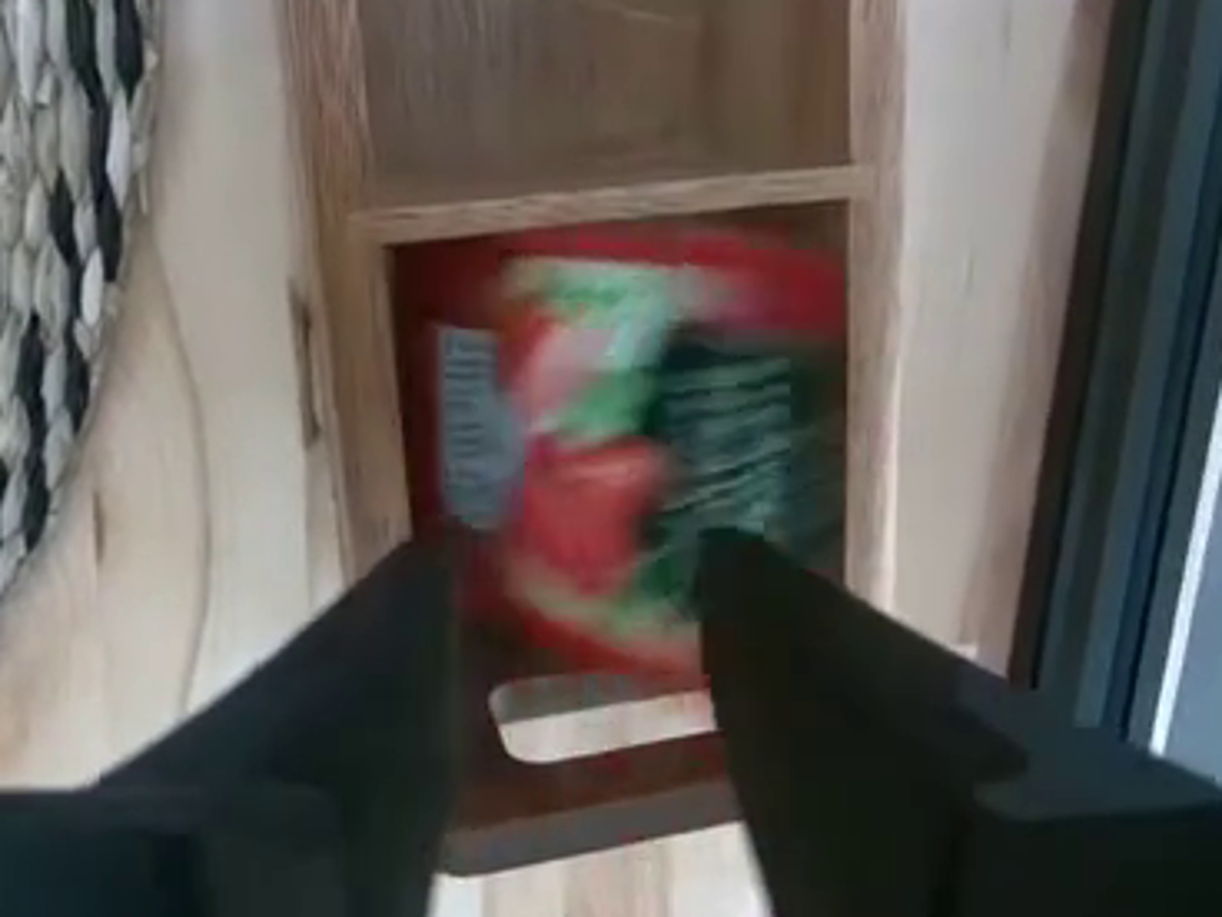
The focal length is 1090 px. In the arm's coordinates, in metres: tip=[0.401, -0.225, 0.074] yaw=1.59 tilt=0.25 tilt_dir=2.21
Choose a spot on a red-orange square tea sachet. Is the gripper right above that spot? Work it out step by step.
Red-orange square tea sachet: pixel (639, 450)
Going straight down, the gripper lands at: (579, 557)
Offset right in the picture: about 0.006 m
Offset up in the picture: about 0.011 m
Picture right, in the arm's axes = (cos(yaw), sin(yaw)) = (cos(1.59), sin(1.59)) = (-0.019, 1.000)
Picture up, in the arm's axes = (-sin(yaw), cos(yaw)) = (-1.000, -0.019)
Move = offset right * picture right + offset up * picture up = 0.006 * (-0.019, 1.000) + 0.011 * (-1.000, -0.019) = (-0.011, 0.006) m
Goal = tip + move = (0.401, -0.225) + (-0.011, 0.006) = (0.390, -0.219) m
Length of the move = sqrt((-0.011)^2 + 0.006^2) = 0.013 m
Lined up (within 0.02 m)? 0.013 < 0.02, so yes
